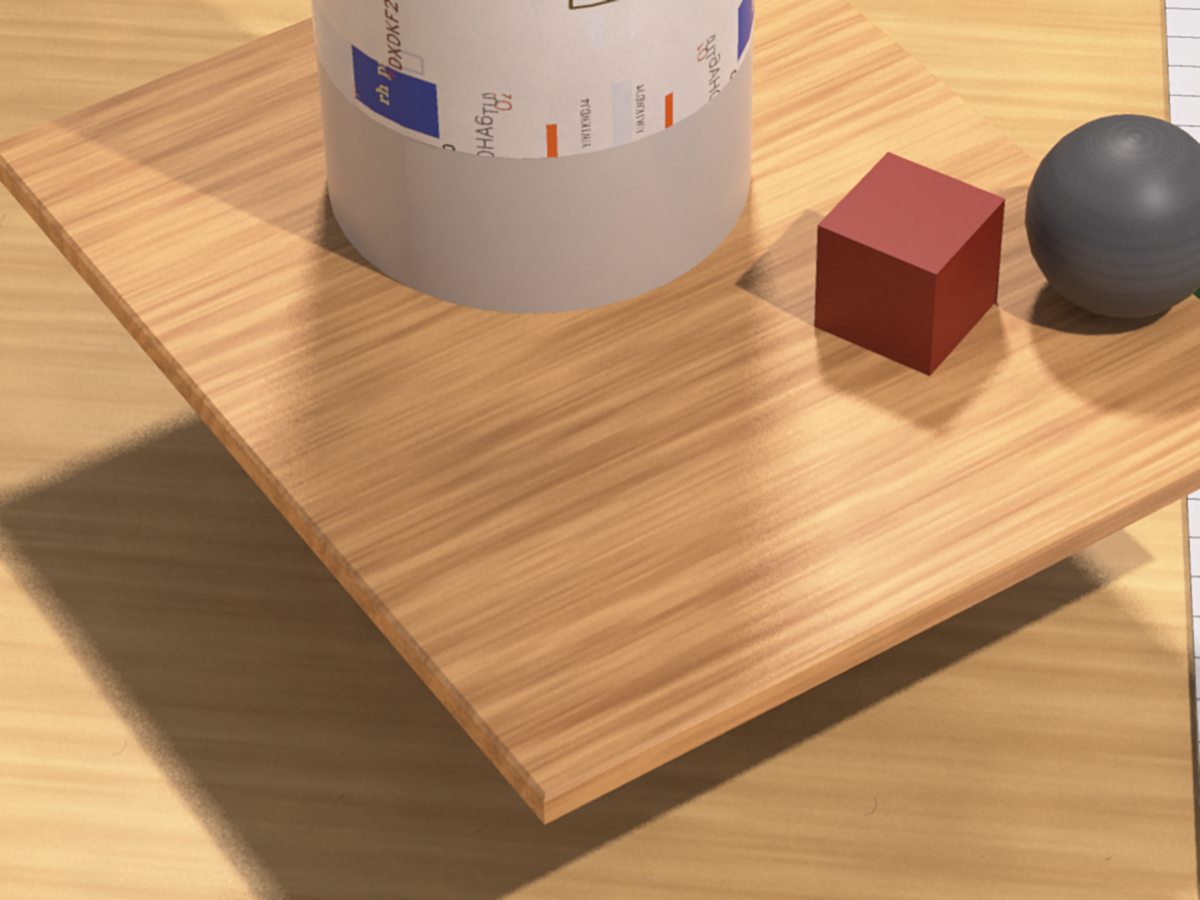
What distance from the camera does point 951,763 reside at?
73.0 cm

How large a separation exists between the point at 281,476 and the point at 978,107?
0.258 m

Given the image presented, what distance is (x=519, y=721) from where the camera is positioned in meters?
0.645

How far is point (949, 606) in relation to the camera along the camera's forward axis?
66.9 cm

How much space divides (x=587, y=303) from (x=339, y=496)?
0.231 ft

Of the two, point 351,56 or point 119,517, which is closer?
point 351,56

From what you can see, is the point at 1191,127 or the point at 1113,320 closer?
the point at 1113,320

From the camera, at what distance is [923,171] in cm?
71.2

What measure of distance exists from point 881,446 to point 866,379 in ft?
0.062

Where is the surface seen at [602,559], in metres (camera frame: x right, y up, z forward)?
(0.000, -0.020, 0.674)

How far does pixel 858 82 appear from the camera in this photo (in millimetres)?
775

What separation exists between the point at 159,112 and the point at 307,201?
4.5cm

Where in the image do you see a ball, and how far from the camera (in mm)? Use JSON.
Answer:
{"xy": [1119, 215], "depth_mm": 692}

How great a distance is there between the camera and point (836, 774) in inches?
28.67

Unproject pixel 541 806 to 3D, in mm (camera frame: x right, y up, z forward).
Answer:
(-10, -62, 635)

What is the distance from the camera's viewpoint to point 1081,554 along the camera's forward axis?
771mm

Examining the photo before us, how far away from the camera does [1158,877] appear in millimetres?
708

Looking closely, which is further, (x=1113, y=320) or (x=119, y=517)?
(x=119, y=517)
